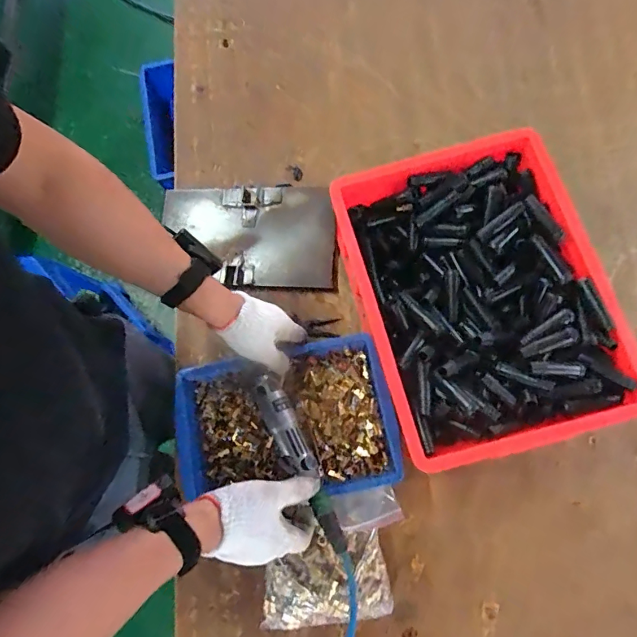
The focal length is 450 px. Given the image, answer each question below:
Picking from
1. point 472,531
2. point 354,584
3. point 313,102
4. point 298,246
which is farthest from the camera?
point 313,102

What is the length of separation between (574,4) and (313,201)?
2.131 ft

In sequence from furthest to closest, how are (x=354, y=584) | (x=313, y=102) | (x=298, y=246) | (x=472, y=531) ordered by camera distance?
(x=313, y=102)
(x=298, y=246)
(x=472, y=531)
(x=354, y=584)

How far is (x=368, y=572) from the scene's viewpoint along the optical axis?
0.593 metres

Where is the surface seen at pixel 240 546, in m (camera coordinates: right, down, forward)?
(-0.084, 0.246, 0.482)

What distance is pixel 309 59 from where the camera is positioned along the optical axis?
0.859m

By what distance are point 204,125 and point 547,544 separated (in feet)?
2.942

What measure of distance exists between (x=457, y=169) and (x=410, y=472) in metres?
0.447

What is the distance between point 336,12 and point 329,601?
3.390 ft

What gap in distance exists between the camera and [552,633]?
0.603 meters

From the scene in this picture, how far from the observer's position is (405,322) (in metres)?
0.617

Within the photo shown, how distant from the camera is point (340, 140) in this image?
806mm

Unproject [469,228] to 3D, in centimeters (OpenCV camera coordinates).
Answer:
(21.7, -13.0, 64.4)

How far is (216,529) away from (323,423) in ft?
0.683

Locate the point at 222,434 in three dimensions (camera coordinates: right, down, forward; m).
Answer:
(-0.140, 0.169, 0.652)

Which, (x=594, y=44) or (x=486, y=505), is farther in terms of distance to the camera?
(x=594, y=44)

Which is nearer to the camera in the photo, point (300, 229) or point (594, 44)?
point (300, 229)

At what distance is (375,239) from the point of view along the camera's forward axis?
2.222 ft

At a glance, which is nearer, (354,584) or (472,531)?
(354,584)

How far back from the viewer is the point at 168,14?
5.990 ft

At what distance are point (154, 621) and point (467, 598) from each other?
45.09 inches

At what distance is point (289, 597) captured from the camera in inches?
23.18

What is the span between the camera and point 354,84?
2.698 ft
